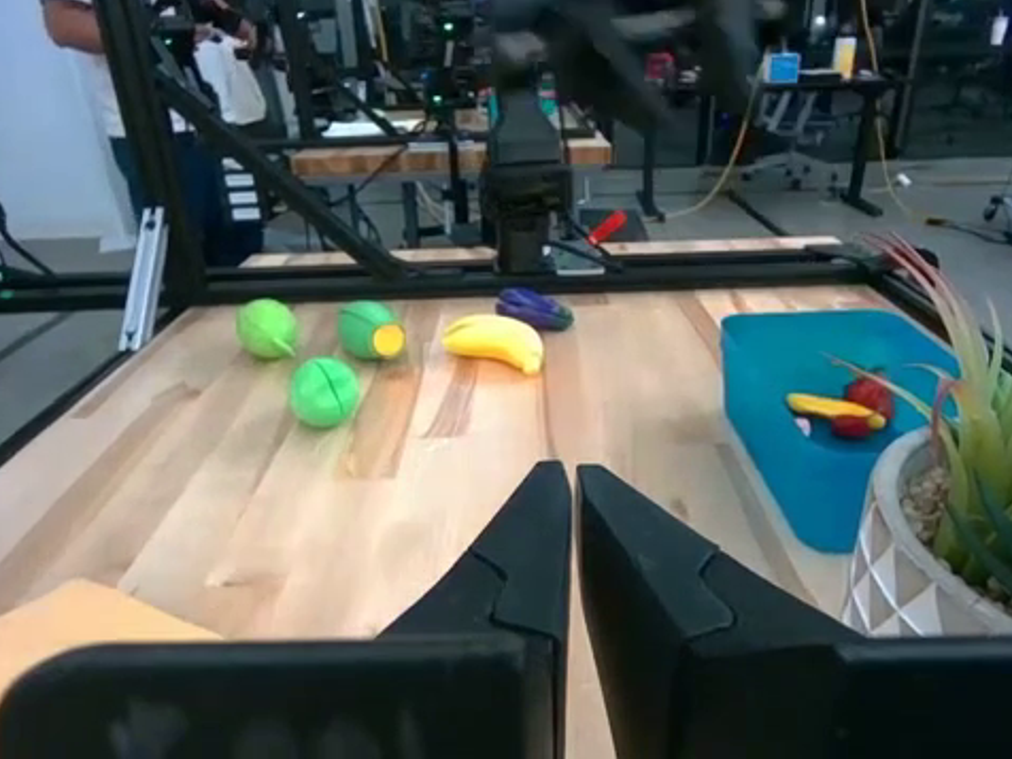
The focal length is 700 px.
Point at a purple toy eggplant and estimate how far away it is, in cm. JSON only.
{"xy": [521, 305], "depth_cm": 65.9}
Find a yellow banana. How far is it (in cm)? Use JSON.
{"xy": [494, 336], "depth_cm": 59.0}
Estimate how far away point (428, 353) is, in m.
0.621
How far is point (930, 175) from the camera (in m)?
4.276
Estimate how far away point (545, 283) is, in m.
0.743
